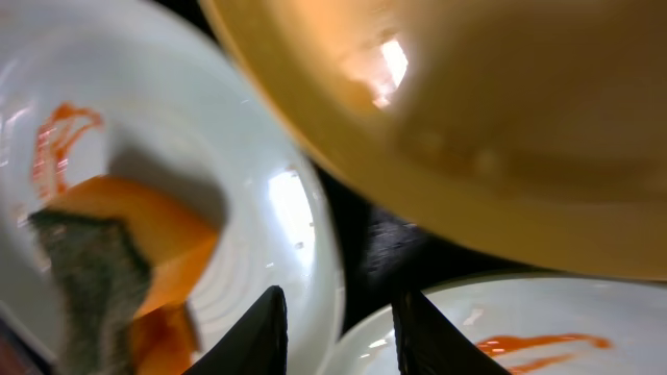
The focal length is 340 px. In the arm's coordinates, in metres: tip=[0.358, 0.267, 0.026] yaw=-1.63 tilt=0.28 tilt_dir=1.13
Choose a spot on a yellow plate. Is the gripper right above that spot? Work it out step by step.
Yellow plate: at (596, 239)
Spot straight below the gripper: (349, 261)
Gap right in the image: about 0.068 m
Gap up in the image: about 0.022 m
Image right, in the arm's axes = (cos(yaw), sin(yaw)) = (cos(-1.63), sin(-1.63)) = (-0.059, -0.998)
Image up, in the arm's axes = (-sin(yaw), cos(yaw)) = (0.998, -0.059)
Move = gap right * image right + gap up * image up = 0.068 * (-0.059, -0.998) + 0.022 * (0.998, -0.059) = (0.018, -0.069) m
Goal = tip + move = (0.358, 0.267) + (0.018, -0.069) = (0.376, 0.198) m
Length of the move = sqrt(0.018^2 + (-0.069)^2) = 0.071 m
Lined up (within 0.02 m)? 0.071 >= 0.02, so no
